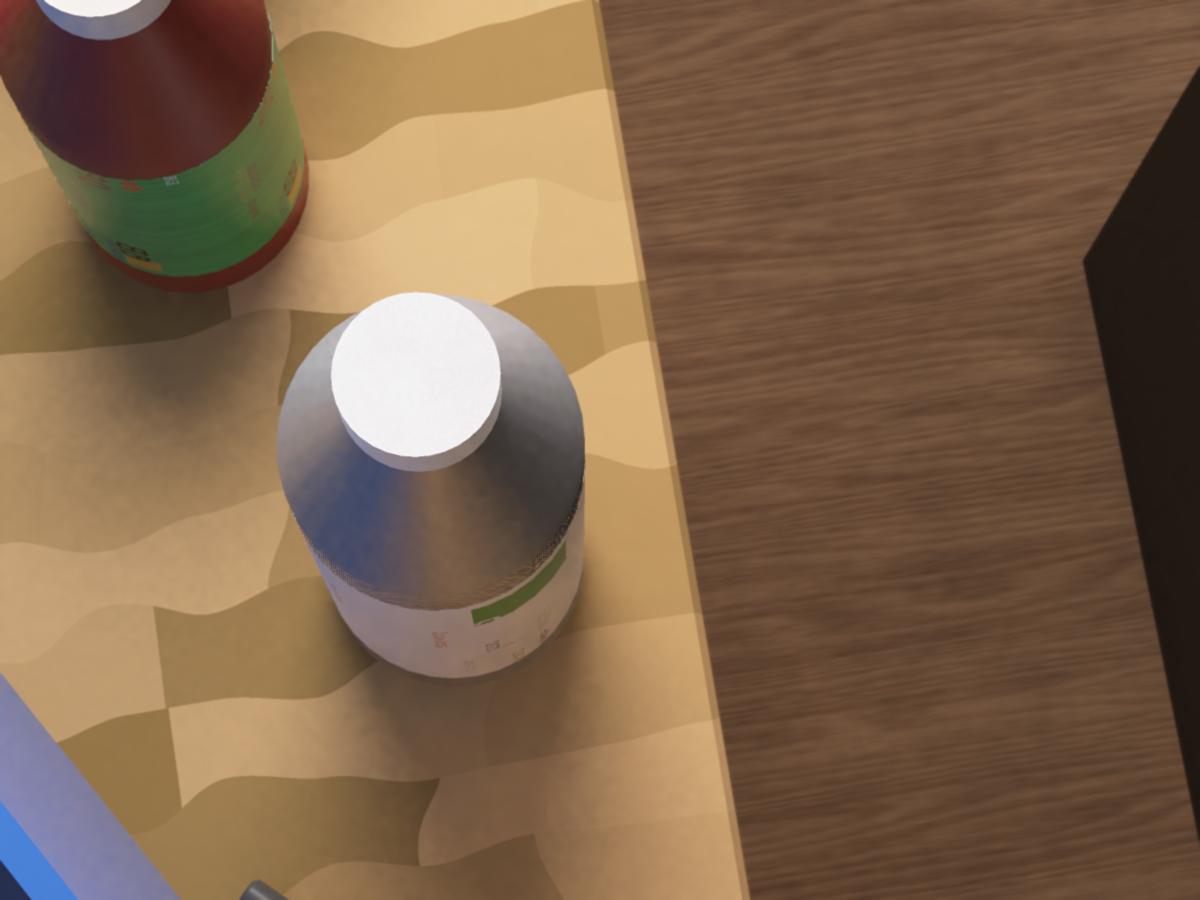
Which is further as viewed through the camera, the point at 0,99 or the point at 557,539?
the point at 0,99

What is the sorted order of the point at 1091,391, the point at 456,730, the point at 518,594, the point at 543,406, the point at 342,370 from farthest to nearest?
the point at 1091,391 > the point at 456,730 > the point at 518,594 > the point at 543,406 > the point at 342,370

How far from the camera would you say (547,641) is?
703mm

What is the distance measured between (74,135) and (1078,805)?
1063mm

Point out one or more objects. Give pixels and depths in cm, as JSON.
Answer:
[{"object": "bottle", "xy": [439, 484], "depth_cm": 55.5}]

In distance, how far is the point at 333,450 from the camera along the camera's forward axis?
563mm

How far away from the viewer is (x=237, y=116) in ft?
2.08

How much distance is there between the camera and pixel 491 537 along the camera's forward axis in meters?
0.57

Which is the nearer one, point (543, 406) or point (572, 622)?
point (543, 406)

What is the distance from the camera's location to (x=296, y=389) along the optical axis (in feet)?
1.92

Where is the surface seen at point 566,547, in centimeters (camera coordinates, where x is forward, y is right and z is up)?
(61.8, -0.7, -2.0)

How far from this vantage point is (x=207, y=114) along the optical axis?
0.62 metres

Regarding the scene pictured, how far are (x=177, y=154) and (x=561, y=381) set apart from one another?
10.4cm

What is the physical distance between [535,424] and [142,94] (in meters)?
0.11

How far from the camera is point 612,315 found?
72.9cm

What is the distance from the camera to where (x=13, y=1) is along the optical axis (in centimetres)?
61.9

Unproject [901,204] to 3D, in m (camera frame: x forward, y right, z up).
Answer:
(1.660, 0.167, 0.136)

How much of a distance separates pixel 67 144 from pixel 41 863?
195 millimetres
